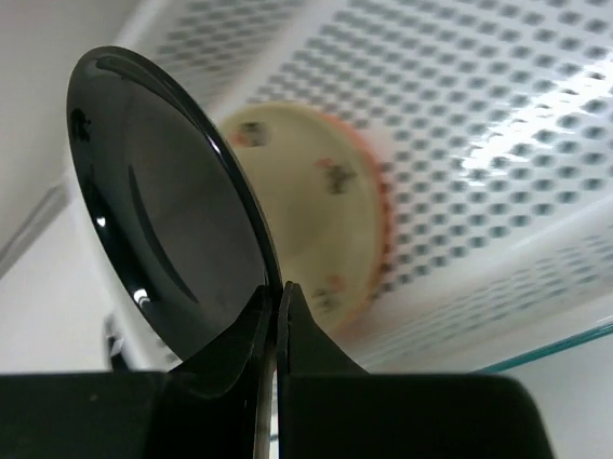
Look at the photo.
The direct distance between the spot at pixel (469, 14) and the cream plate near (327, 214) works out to 5.2 inches.
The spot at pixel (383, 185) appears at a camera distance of 10.3 inches.
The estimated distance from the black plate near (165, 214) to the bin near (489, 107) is 6.9 inches.
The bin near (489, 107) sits 9.1 inches from the camera.
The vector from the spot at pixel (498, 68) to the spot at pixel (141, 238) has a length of 8.1 inches.
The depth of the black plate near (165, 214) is 7.6 inches.
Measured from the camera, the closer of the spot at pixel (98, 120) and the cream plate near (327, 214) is the spot at pixel (98, 120).
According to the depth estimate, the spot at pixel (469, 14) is 9.1 inches from the camera.
